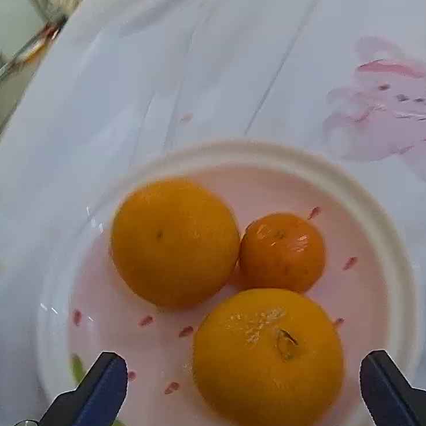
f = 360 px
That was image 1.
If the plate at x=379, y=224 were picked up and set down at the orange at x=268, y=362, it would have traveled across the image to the left.
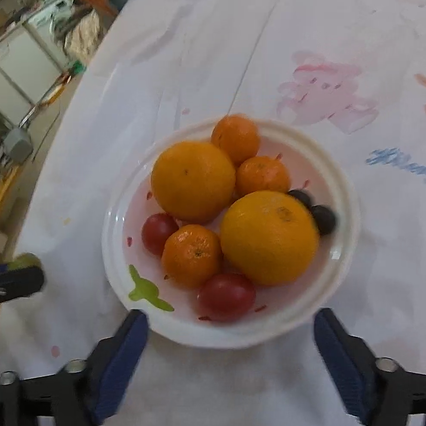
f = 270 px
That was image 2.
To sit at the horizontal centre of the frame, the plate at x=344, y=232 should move left.
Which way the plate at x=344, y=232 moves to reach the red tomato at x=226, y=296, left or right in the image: left.
